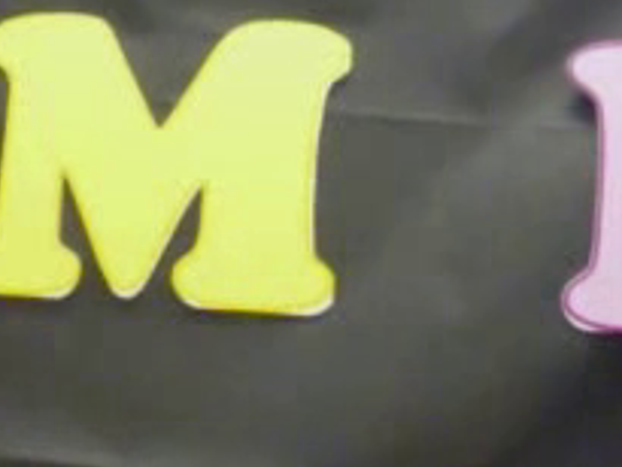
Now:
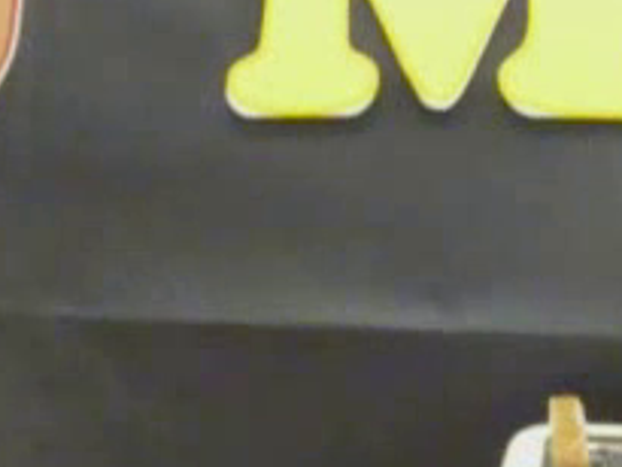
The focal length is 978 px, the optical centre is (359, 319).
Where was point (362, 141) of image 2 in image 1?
[65, 317]
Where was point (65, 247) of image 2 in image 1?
out of view
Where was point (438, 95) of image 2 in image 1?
[124, 286]
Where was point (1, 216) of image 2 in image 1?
out of view
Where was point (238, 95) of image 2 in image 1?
out of view
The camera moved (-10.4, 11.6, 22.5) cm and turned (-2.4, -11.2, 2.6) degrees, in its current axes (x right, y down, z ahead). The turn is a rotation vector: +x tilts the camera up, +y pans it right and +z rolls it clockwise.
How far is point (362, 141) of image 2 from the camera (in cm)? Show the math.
Same point in image 1: (65, 317)
Lens distortion: too large to triangulate
Estimated depth ≈ 71.2 cm
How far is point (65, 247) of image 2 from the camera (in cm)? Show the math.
Same point in image 1: out of view, so can't triangulate
Estimated depth ≈ 73.7 cm
